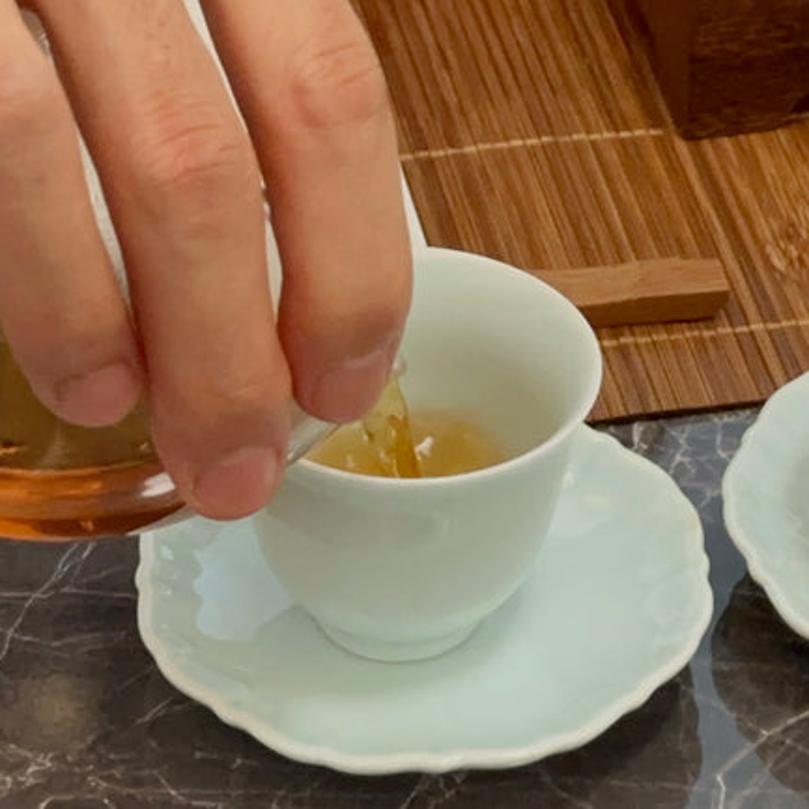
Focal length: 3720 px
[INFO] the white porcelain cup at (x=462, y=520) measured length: 7.8 centimetres
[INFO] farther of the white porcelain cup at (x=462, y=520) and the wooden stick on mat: The wooden stick on mat
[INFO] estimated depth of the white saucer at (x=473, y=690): 70.6 centimetres
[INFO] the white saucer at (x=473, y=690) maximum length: 10.5 centimetres
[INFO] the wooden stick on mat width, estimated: 1.4 centimetres
